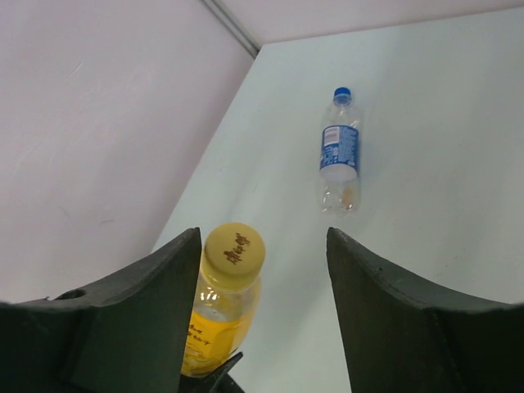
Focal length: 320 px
If the arm picks up objects in order from the left of the image to the right, which does it grab first, the yellow cap at (x=233, y=254) or the bottle at (x=339, y=179)? the yellow cap
Drawing a vertical divider line midway between the yellow cap at (x=233, y=254) and the bottle at (x=339, y=179), which side of it is the yellow cap at (x=233, y=254) on, left or right? left
Reading the photo as a north-up map, which of the bottle at (x=339, y=179) or the yellow cap at (x=233, y=254) would you reach first when walking in from its northern edge? the bottle
